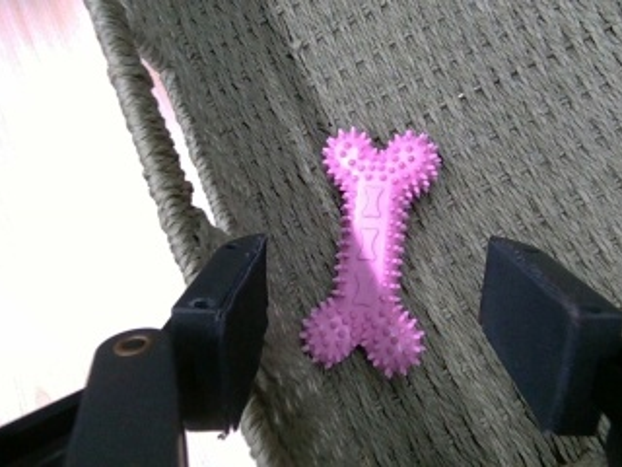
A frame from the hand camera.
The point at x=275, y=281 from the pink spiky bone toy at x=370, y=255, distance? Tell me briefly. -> Close to 6 centimeters.
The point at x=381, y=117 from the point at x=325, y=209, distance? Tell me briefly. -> Close to 6 centimeters.
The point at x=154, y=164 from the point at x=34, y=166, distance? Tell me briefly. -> Close to 21 centimeters.
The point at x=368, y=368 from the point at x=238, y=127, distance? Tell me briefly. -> Close to 15 centimeters.
